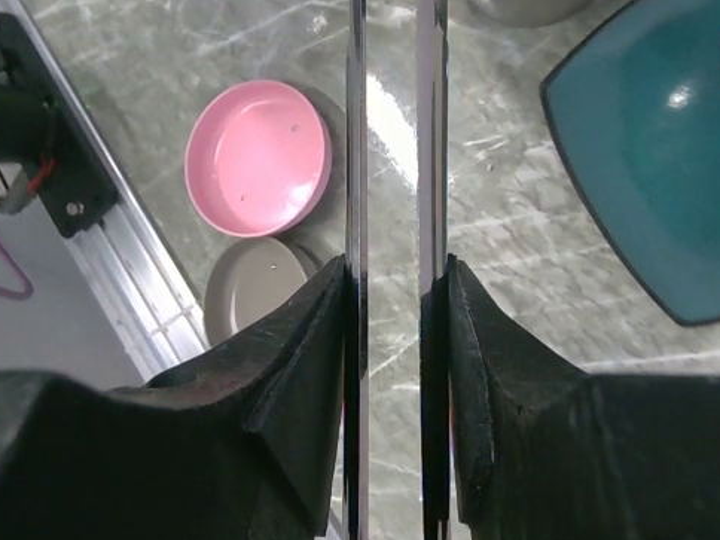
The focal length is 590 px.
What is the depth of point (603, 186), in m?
0.346
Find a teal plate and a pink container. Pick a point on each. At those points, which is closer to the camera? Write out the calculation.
Teal plate: at (683, 156), depth ≈ 33.4 cm
Pink container: at (256, 167), depth ≈ 43.1 cm
Depths: 33.4 < 43.1
Answer: teal plate
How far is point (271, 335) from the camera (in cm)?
9.3
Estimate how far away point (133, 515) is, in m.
0.043
